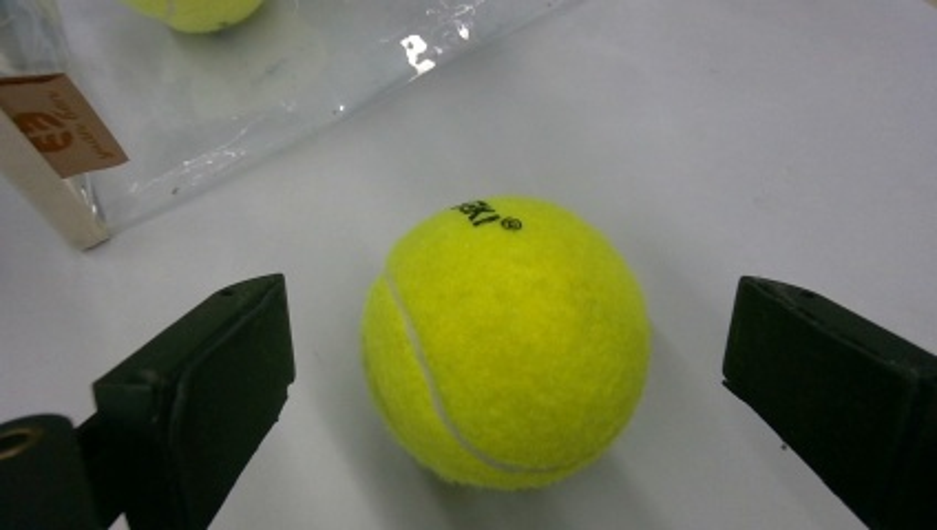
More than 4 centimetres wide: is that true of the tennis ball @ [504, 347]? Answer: yes
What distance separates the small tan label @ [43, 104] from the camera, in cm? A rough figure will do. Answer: 12 centimetres
